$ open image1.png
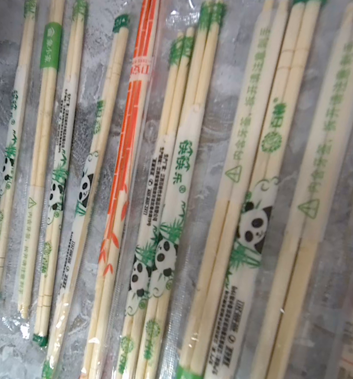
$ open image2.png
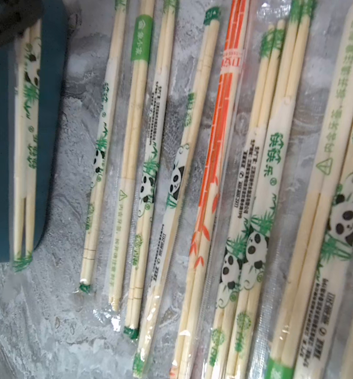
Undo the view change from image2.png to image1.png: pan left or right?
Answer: left
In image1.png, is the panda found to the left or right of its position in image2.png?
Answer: left
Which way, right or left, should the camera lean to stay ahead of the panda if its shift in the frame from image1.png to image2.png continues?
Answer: right
